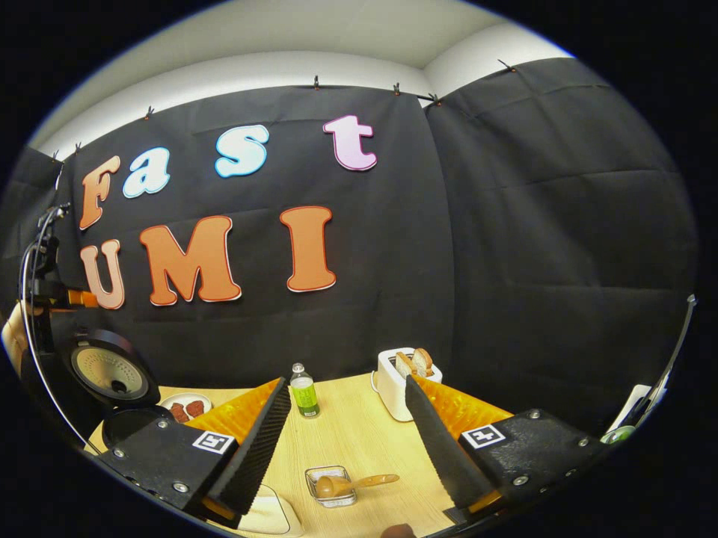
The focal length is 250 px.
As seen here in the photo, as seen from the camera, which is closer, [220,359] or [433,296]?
[220,359]

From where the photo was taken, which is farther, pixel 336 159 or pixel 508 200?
pixel 336 159

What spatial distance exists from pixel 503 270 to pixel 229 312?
0.948m

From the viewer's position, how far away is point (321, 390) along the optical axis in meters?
0.699

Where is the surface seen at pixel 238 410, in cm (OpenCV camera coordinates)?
(-5.9, 8.1, 8.9)

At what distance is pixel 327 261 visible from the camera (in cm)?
79.7

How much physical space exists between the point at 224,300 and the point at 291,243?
12.48 inches

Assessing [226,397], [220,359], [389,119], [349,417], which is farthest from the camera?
[389,119]

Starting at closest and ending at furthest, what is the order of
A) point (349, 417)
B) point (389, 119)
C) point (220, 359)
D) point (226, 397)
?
point (349, 417), point (226, 397), point (220, 359), point (389, 119)

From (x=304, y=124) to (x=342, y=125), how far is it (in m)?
0.145

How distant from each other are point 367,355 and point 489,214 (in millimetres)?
753

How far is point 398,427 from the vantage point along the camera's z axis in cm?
47.7

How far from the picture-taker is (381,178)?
829 mm

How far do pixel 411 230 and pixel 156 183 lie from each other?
3.200ft

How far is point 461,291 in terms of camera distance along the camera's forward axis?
893 mm

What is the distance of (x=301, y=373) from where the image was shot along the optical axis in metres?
0.547

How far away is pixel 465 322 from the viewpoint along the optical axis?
870mm

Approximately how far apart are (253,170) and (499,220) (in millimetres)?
861

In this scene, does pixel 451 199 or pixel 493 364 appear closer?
pixel 493 364

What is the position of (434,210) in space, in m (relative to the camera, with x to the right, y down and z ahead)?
(0.300, -0.263, 0.895)

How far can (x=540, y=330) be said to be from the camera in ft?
1.910

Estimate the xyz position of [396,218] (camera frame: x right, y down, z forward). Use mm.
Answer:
(140, -209, 854)

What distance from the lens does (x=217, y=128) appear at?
2.025ft
